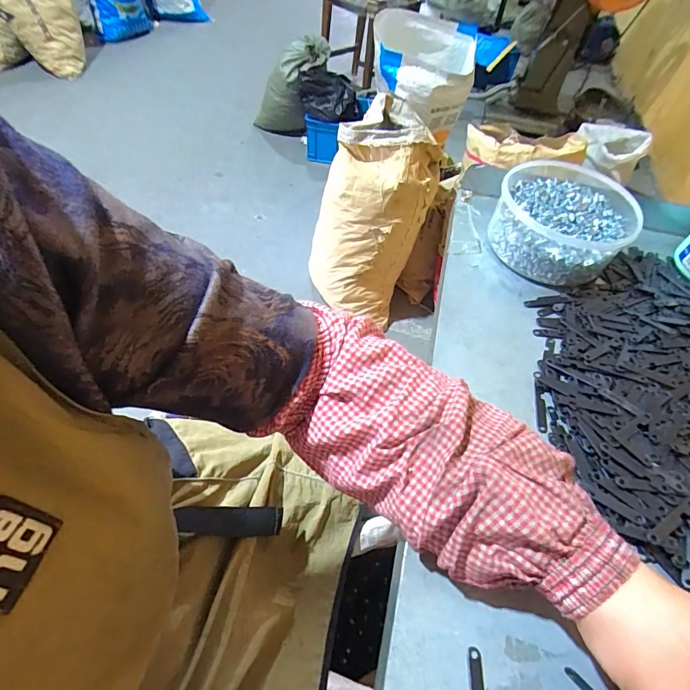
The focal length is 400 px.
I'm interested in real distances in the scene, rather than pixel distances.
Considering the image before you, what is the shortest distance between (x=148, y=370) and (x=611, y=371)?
0.386m

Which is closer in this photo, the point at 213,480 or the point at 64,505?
the point at 64,505

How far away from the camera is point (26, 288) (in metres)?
0.150

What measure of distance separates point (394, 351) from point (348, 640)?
27.74 inches

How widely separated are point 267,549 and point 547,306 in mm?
445

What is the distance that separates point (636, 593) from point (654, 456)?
15.4 centimetres

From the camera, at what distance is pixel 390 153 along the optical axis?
43.66 inches

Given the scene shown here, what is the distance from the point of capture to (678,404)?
1.137 feet

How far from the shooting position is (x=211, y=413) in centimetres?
26.9

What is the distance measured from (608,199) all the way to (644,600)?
443 mm

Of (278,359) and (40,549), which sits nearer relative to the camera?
(40,549)

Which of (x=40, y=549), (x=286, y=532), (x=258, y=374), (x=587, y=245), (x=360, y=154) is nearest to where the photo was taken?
(x=40, y=549)

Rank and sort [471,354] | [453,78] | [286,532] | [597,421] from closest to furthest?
[597,421] → [471,354] → [286,532] → [453,78]

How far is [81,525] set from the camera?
19.8 cm

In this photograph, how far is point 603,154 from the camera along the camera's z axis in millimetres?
1753

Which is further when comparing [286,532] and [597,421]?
[286,532]

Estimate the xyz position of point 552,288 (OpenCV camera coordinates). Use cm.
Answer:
(23.6, -6.5, 45.8)

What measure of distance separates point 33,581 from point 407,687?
0.692 ft

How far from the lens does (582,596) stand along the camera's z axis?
0.215m

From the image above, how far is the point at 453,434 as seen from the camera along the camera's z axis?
0.826 feet

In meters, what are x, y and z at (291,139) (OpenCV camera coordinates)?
(-0.286, -1.088, 2.128)

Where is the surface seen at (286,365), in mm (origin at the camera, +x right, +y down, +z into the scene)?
(-38, 13, 259)

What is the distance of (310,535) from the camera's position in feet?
1.772
